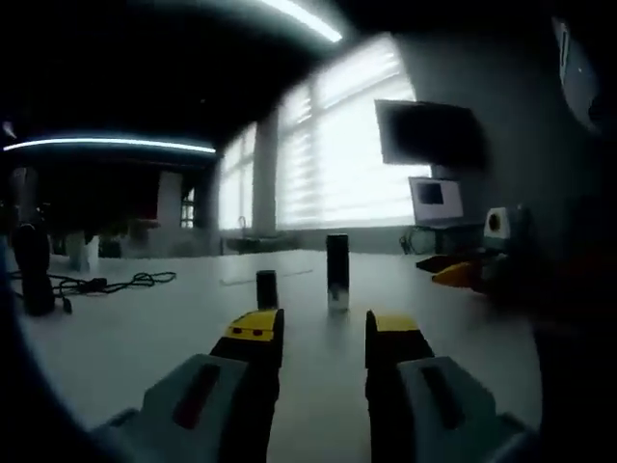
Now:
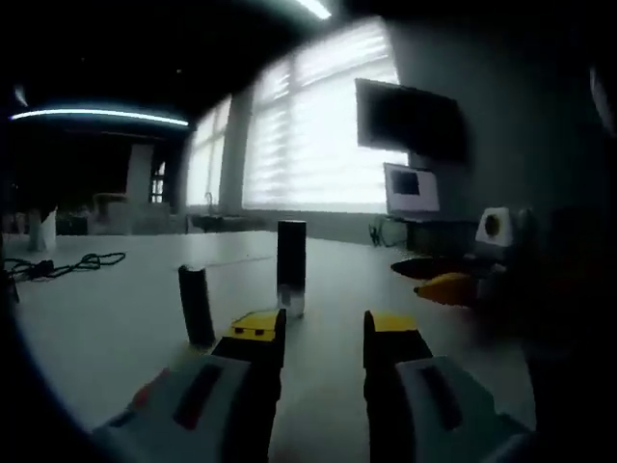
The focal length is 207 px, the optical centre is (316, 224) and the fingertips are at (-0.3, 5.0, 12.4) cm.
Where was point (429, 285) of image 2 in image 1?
[440, 271]
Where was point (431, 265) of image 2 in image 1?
[448, 260]
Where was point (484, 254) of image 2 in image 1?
[491, 246]
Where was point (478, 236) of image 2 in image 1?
[485, 233]
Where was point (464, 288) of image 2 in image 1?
[472, 274]
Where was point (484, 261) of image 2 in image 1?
[491, 252]
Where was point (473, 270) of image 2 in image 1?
[483, 260]
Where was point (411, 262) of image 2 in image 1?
[432, 260]
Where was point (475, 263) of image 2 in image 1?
[485, 255]
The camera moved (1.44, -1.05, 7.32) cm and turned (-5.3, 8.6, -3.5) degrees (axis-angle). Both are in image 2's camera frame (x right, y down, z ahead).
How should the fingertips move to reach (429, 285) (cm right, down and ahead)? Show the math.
Same point in image 1: (440, 271)
Lens distortion: too large to triangulate
Estimated depth ≈ 15.4 cm
Right of the camera ≈ 9.8 cm
Down from the camera ≈ 5.3 cm
Offset = (right, down, depth) - fingertips = (9.8, 5.3, 15.4) - (-0.3, 5.0, 12.4) = (10.1, 0.3, 3.0) cm
Between the fingers? no
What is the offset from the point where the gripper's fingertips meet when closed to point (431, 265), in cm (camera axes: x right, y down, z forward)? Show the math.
Same point in image 1: (448, 260)
Lens distortion: too large to triangulate
Estimated depth ≈ 22.2 cm
Right of the camera ≈ 14.2 cm
Down from the camera ≈ 5.1 cm
Offset = (right, down, depth) - fingertips = (14.2, 5.1, 22.2) - (-0.3, 5.0, 12.4) = (14.5, 0.1, 9.8) cm
Between the fingers? no
